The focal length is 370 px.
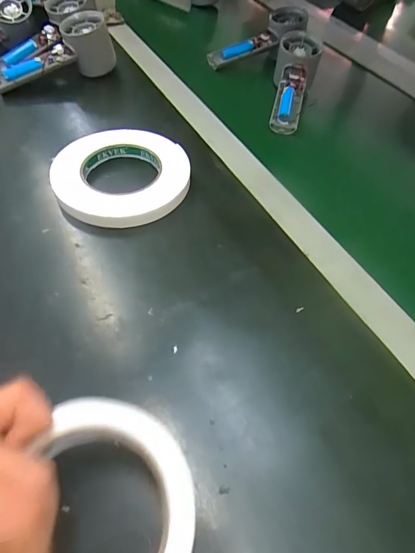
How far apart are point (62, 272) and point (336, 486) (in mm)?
260

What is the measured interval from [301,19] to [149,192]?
408 millimetres

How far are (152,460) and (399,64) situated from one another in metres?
0.899

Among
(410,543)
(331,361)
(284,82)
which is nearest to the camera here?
(410,543)

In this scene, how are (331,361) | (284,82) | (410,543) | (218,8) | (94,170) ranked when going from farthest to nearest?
(218,8), (284,82), (94,170), (331,361), (410,543)

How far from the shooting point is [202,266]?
325mm

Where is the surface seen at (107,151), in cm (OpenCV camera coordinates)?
(-10.7, -13.2, 39.1)

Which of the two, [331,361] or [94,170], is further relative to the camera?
[94,170]

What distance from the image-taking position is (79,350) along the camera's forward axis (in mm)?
275

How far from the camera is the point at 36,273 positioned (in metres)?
0.313

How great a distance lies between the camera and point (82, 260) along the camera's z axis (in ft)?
1.066

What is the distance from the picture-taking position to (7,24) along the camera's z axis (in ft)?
1.578

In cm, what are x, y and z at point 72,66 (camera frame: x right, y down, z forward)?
(-17.6, -27.4, 48.1)

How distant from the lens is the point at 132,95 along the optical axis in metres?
0.478

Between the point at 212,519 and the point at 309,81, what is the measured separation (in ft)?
1.717

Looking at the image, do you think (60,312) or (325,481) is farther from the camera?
(60,312)

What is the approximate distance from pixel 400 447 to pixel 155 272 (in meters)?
0.223

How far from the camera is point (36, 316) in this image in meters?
0.290

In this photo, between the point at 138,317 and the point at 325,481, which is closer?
the point at 325,481

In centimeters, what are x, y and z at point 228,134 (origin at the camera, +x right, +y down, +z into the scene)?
(2.3, -15.6, 40.4)

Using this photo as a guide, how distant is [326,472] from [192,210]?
0.248 meters

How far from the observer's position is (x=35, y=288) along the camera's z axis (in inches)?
11.99

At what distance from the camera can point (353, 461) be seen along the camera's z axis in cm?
23.9
